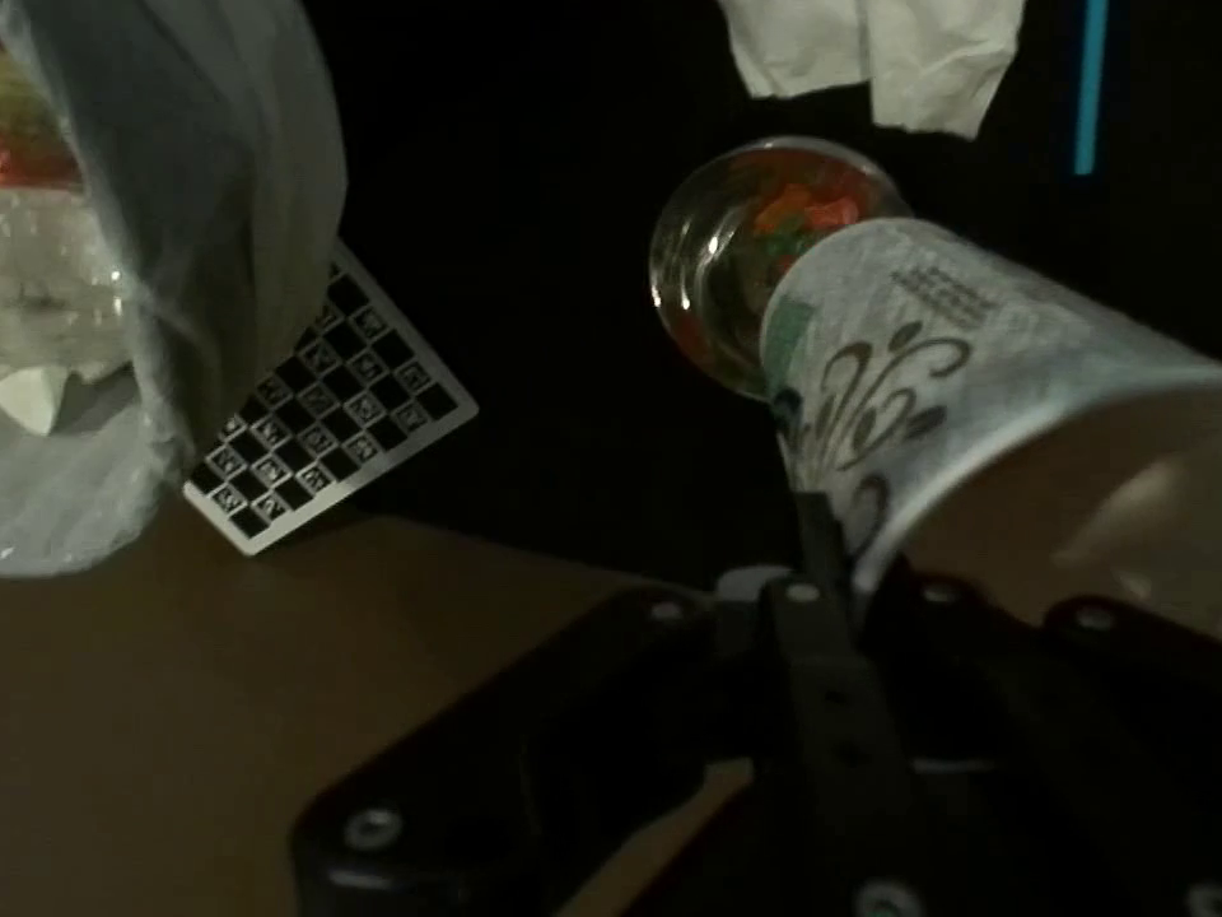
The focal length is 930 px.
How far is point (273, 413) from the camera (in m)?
0.58
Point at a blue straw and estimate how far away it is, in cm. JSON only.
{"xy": [1091, 80], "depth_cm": 37.3}
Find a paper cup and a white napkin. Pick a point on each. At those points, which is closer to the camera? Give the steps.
Paper cup: at (1114, 475), depth ~ 18.0 cm
White napkin: at (927, 49), depth ~ 36.8 cm
Depths: 18.0 < 36.8
Answer: paper cup
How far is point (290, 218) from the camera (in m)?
0.25
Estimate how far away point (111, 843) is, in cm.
48.2
